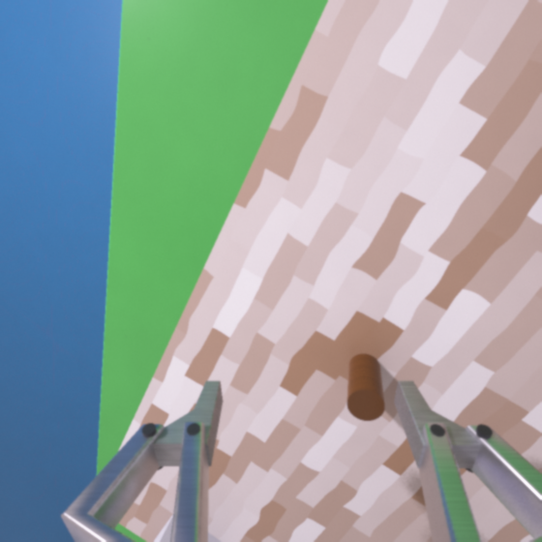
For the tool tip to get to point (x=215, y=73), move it 4.6 centimeters left, 11.3 centimeters up and 10.7 centimeters forward.
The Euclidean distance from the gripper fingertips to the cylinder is 4.8 centimeters.
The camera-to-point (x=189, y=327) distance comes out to 23.2 centimeters.
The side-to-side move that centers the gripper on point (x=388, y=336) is 5.1 centimeters right.
